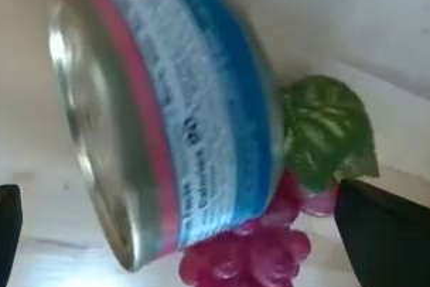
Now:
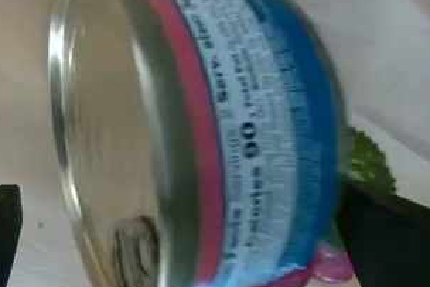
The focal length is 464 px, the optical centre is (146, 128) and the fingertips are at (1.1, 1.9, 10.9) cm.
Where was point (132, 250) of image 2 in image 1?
[123, 216]
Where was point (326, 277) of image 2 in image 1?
[317, 212]
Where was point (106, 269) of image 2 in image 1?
[114, 222]
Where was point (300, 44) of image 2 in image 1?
[235, 45]
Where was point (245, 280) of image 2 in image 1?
[207, 230]
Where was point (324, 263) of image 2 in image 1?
[310, 201]
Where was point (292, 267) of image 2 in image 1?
[247, 216]
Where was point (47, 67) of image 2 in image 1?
[52, 64]
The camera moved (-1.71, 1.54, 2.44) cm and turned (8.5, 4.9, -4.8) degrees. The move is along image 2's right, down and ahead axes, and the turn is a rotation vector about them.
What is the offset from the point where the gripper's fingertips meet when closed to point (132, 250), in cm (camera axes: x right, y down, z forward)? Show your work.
Match in image 1: (123, 216)
Lens distortion: small
Without the rotation = (123, 216) rotated by (-8.5, -4.9, 4.8) degrees = (71, 287)
Disparity in x = 71 - 132 = -61 px
Pixels from centre = 71 - 146 = -75 px
Depth = (focal length * move right - pixels from centre * move ahead) / disparity = (464 * (-1.71) - (-75) * 2.44) / (-61) = (-793.44 - (-183)) / (-61) = -610.44 / (-61) = 10.0 cm
Right of the camera = (x - centre x) * depth / focal length = (132 - 146) * 10.0 / 464 = -0.3 cm
Down from the camera = (y - centre y) * depth / focal length = (250 - 128) * 10.0 / 464 = 2.6 cm
From the fingertips = (right, down, depth) - fingertips = (-0.3, 2.6, 10.0) - (1.1, 1.9, 10.9) = (-1.4, 0.7, -0.9) cm
If I closed now, would that point be between the fingertips? yes
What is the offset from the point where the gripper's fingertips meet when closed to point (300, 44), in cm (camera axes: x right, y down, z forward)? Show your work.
Match in image 1: (235, 45)
Lens distortion: small
Without the rotation = (235, 45) rotated by (-8.5, -4.9, 4.8) degrees = (197, 121)
Disparity in x = 197 - 300 = -103 px
Pixels from centre = 197 - 146 = 51 px
Depth = (focal length * move right - pixels from centre * move ahead) / disparity = (464 * (-1.71) - 51 * 2.44) / (-103) = (-793.44 - 124.44) / (-103) = -917.88 / (-103) = 8.9 cm
Right of the camera = (x - centre x) * depth / focal length = (300 - 146) * 8.9 / 464 = 3.0 cm
Down from the camera = (y - centre y) * depth / focal length = (44 - 128) * 8.9 / 464 = -1.6 cm
From the fingertips = (right, down, depth) - fingertips = (3.0, -1.6, 8.9) - (1.1, 1.9, 10.9) = (1.9, -3.5, -2.0) cm
If I closed now, would that point be between the fingertips? no
